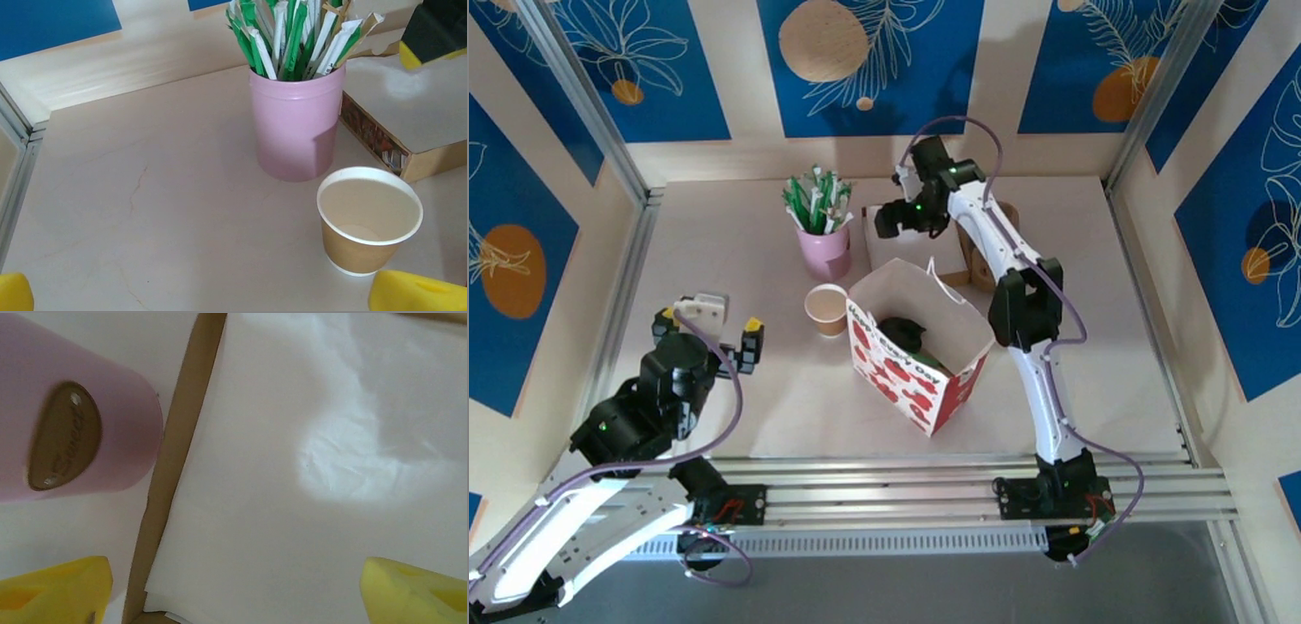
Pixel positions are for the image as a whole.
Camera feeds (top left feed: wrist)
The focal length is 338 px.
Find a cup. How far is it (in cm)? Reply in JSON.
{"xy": [369, 220], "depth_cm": 37.2}
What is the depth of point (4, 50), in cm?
60.0
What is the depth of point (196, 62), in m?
0.66
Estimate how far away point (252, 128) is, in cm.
53.9
